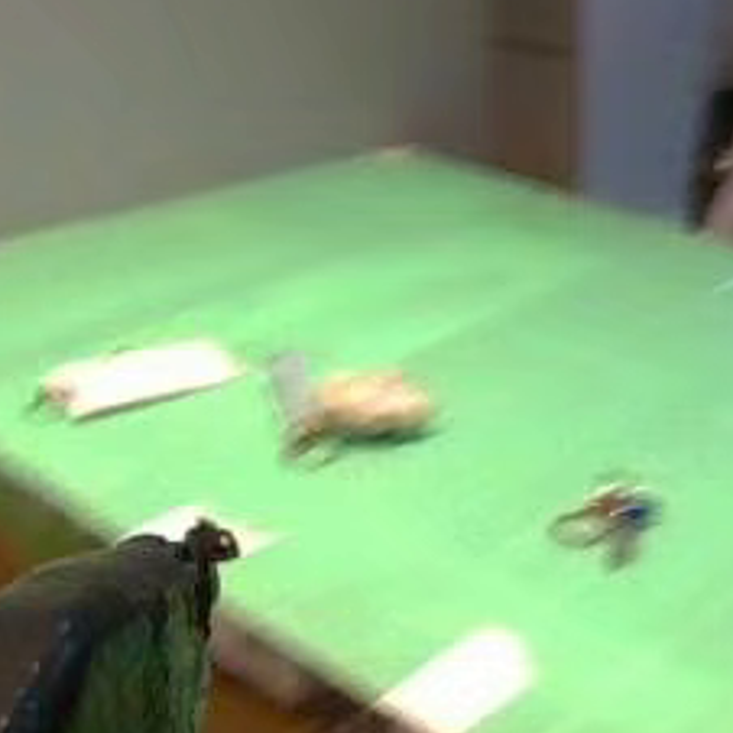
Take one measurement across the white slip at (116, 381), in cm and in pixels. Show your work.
Actual size: about 9.5 cm
Opposite edges: (41, 400), (230, 353)
Apparent size = sqrt((230 - 41)^2 + (400 - 353)^2) = 195 px
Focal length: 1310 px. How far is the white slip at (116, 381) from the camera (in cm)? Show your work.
Distance from the camera = focal length * actual size / apparent size = 1310 * 9.5 / 195 = 63.8 cm
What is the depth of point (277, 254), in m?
0.810
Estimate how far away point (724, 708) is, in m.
0.439
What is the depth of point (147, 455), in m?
0.579
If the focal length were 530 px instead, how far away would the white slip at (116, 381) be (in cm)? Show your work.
Distance from the camera = focal length * actual size / apparent size = 530 * 9.5 / 195 = 25.8 cm
